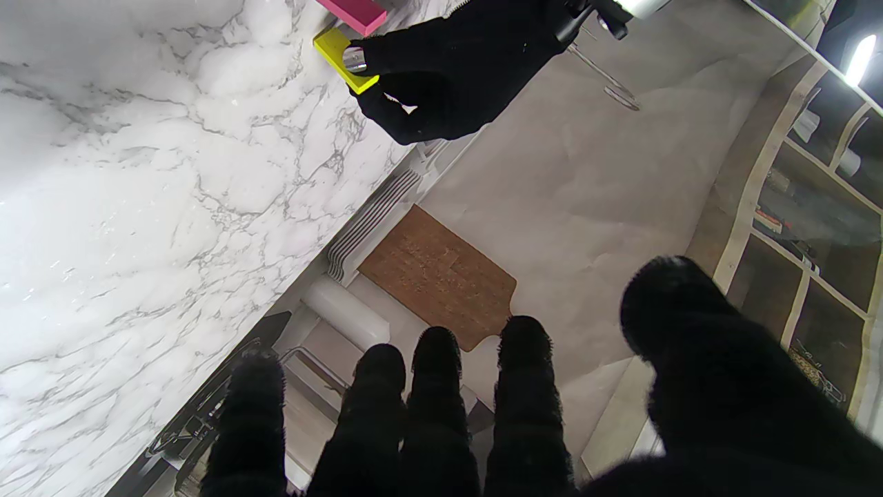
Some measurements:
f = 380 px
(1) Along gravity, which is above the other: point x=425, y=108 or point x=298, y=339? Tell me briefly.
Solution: Of point x=425, y=108 and point x=298, y=339, point x=425, y=108 is higher.
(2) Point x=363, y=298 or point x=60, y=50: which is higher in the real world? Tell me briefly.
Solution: Of point x=363, y=298 and point x=60, y=50, point x=363, y=298 is higher.
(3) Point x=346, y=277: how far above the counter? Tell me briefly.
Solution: Measured up from the counter, point x=346, y=277 is at 2.1 inches.
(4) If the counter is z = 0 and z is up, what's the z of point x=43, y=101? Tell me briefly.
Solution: Relative to the counter, the height of point x=43, y=101 is 0.0 inches.
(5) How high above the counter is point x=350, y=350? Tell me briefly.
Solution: Measured up from the counter, point x=350, y=350 is at 5.3 inches.
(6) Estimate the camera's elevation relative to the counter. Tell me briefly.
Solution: The lens's height over the counter is 6.0 inches.
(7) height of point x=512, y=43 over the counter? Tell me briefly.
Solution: Point x=512, y=43 is 4.6 inches above the counter.
